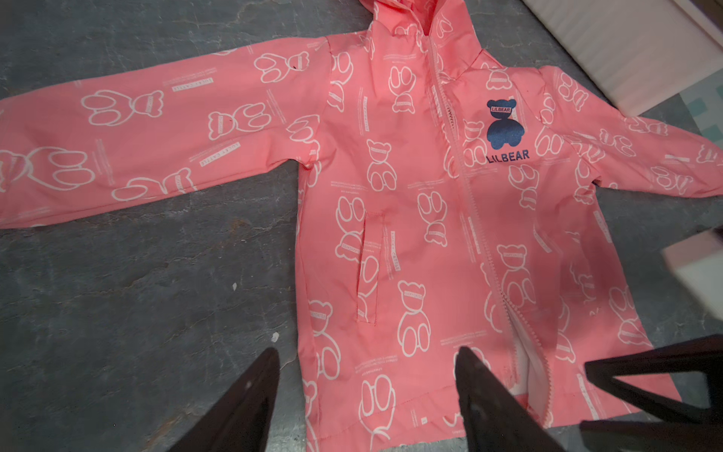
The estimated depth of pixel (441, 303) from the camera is 26.4 cm.
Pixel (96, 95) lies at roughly 25.6 cm from the camera.
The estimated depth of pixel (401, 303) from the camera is 25.6 cm.
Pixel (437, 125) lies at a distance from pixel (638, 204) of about 34.1 cm.
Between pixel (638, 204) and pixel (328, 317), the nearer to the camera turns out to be pixel (328, 317).
